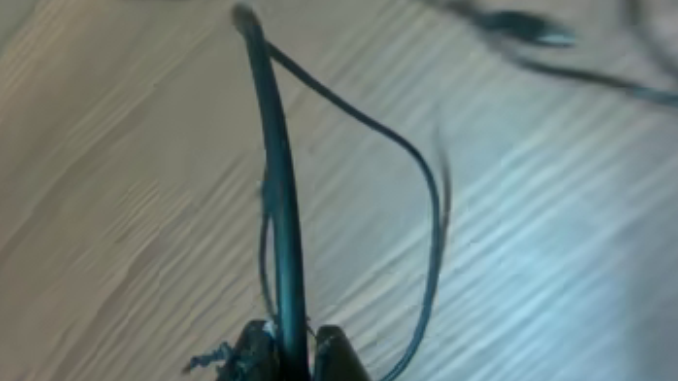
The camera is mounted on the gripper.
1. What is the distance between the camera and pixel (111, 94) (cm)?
48.1
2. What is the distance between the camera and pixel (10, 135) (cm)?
52.5
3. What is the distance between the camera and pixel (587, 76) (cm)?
34.2
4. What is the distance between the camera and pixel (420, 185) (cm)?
37.4
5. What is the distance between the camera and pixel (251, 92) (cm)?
42.9
